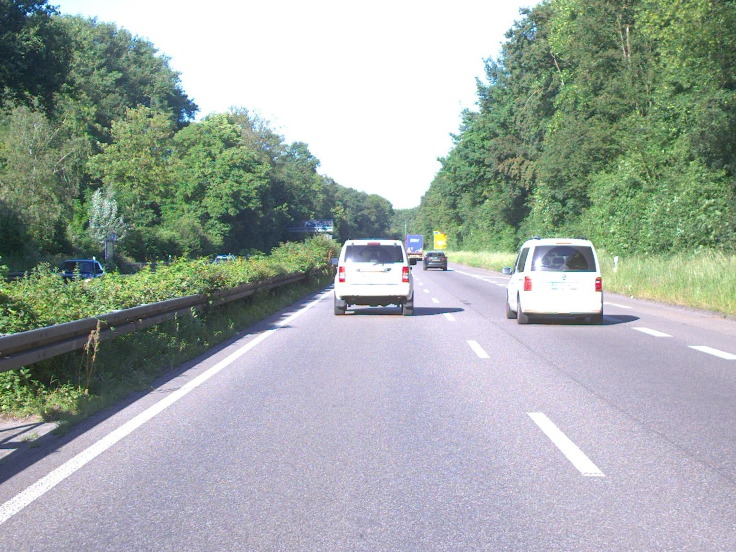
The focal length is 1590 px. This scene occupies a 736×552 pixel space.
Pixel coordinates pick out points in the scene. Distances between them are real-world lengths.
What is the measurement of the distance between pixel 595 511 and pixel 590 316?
22747 mm

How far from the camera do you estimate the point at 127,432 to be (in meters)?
13.1

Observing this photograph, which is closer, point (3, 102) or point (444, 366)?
point (444, 366)

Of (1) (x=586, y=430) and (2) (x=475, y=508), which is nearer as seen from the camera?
(2) (x=475, y=508)

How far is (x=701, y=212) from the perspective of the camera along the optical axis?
56.2m

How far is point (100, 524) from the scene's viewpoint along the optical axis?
877 centimetres

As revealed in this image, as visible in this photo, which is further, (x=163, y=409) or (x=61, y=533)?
(x=163, y=409)

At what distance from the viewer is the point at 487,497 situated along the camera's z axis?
9877 millimetres

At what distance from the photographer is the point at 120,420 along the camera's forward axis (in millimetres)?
14031

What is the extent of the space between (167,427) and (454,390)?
15.5 ft

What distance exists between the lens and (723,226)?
51779 mm

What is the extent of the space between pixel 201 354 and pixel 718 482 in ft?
40.0

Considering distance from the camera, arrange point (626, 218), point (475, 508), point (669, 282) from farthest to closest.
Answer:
1. point (626, 218)
2. point (669, 282)
3. point (475, 508)

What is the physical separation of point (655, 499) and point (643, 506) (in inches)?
10.3

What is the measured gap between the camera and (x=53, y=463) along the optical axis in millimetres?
11272

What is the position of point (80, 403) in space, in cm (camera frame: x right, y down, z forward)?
(-266, 117, 1474)

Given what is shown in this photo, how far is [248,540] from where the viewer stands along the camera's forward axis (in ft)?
27.8

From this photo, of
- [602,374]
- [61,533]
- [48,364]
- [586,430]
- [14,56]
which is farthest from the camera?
[14,56]

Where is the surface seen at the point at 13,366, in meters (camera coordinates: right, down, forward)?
(-2.93, 0.74, 13.17)

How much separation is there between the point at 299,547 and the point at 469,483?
256 centimetres

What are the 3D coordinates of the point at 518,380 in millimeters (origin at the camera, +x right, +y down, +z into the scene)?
(1805, 1239, 19001)

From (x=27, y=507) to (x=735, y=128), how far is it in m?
45.1

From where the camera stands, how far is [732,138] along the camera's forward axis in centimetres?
4961
